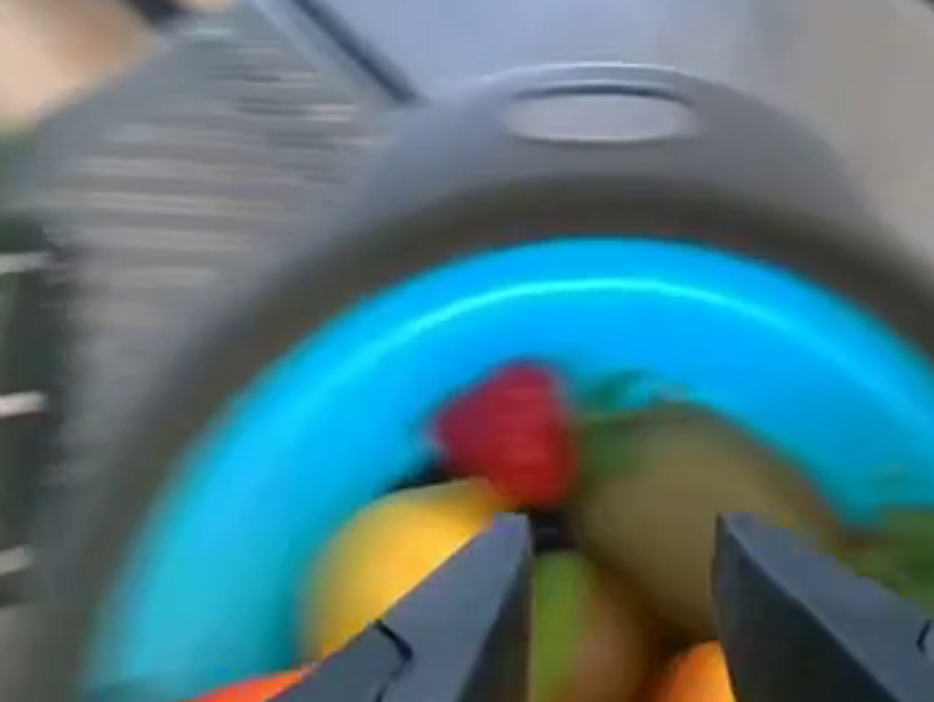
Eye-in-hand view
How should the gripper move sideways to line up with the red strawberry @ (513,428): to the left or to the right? left
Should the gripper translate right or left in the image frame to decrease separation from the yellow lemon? left
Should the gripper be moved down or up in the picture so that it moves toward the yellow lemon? down
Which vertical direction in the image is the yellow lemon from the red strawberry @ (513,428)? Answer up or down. down
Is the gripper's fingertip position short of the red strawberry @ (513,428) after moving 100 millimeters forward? no
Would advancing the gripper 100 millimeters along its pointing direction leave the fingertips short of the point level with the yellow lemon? no
